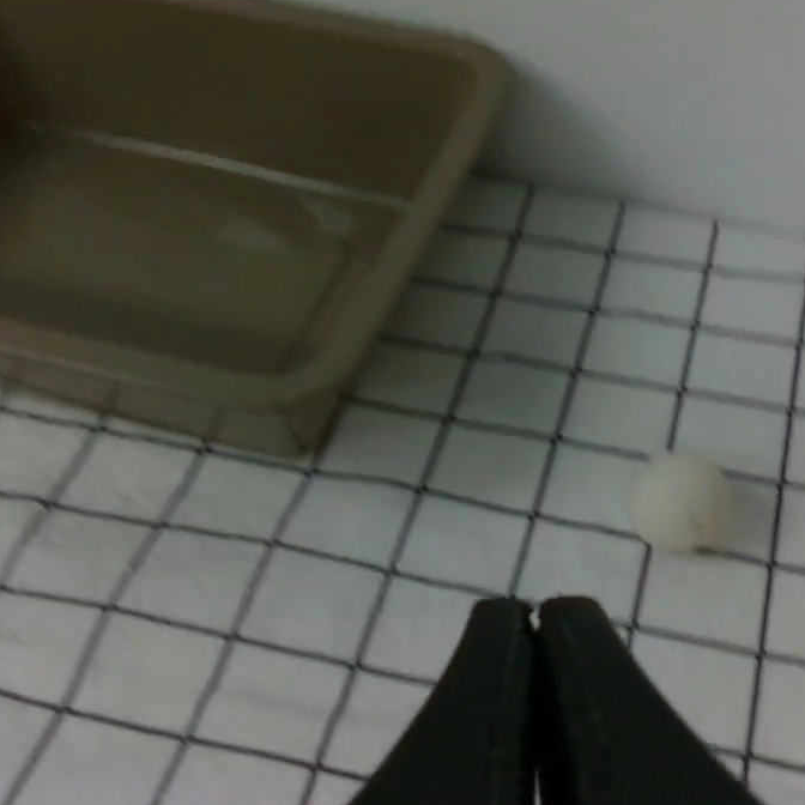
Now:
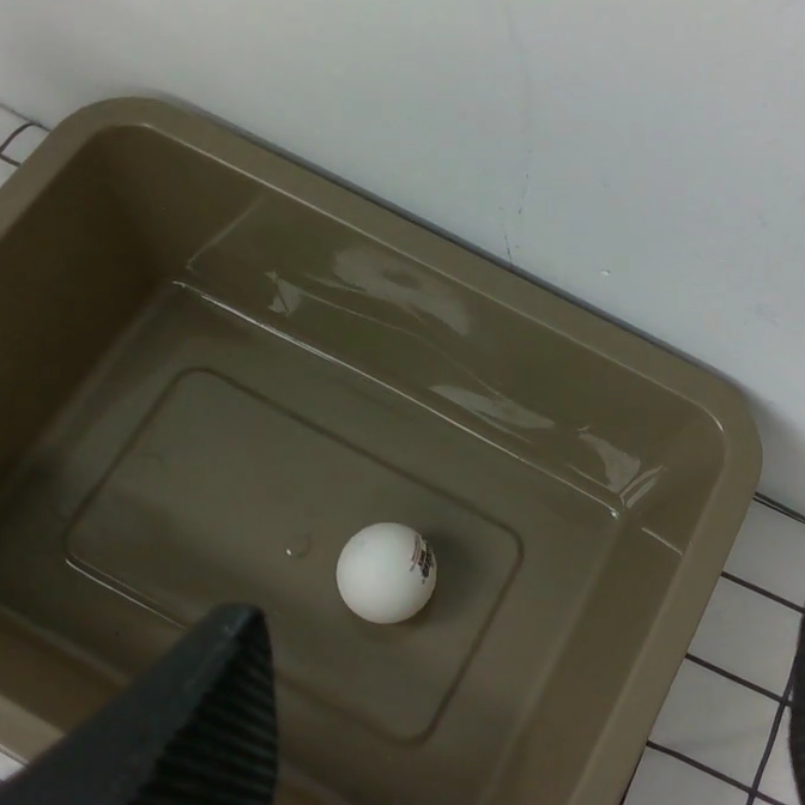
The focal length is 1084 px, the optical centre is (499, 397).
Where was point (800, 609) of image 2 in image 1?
[600, 252]
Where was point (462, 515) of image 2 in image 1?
[298, 238]
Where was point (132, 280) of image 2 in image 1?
out of view
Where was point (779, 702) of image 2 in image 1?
[589, 313]
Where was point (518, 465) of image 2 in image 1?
[342, 199]
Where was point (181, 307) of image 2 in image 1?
[38, 142]
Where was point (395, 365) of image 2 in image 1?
[224, 142]
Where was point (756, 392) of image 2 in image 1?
[499, 37]
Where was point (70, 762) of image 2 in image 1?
on the gripper
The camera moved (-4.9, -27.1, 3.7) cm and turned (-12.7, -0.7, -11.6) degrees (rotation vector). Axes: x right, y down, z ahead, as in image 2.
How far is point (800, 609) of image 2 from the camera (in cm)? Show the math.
Match in image 1: (600, 252)
Lens distortion: small
Without the rotation = (600, 252) rotated by (12.7, 0.7, 11.6) degrees = (673, 24)
Shift in y = 24 - 609 = -585 px
Pixels from centre = 24 - 397 = -373 px
Depth = (focal length * move down - pixels from centre * move ahead) / shift = (1084 * (-27.1) - (-373) * 3.7) / (-585) = (-29376.4 - (-1380.1)) / (-585) = -27996.3 / (-585) = 47.9 cm
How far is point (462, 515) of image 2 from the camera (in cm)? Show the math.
Match in image 1: (298, 238)
Lens distortion: small
Without the rotation = (298, 238) rotated by (12.7, 0.7, 11.6) degrees = (363, -57)
Shift in y = -57 - 515 = -572 px
Pixels from centre = -57 - 397 = -454 px
Depth = (focal length * move down - pixels from centre * move ahead) / shift = (1084 * (-27.1) - (-454) * 3.7) / (-572) = (-29376.4 - (-1679.8)) / (-572) = -27696.6 / (-572) = 48.4 cm
